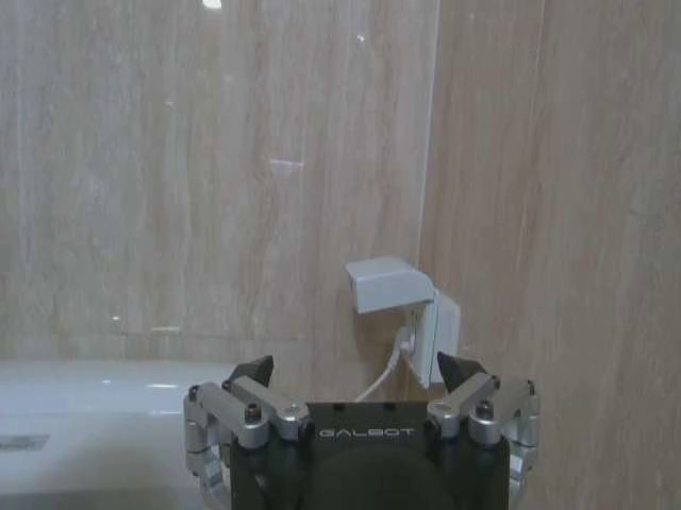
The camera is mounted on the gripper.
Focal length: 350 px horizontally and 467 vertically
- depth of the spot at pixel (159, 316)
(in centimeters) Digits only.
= 52.0
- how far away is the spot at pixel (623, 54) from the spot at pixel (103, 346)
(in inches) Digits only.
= 26.2
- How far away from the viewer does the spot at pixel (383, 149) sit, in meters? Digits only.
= 0.570
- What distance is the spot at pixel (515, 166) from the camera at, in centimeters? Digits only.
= 37.6
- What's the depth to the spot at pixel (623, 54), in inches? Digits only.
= 10.5
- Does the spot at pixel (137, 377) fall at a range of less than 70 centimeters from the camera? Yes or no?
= Yes.
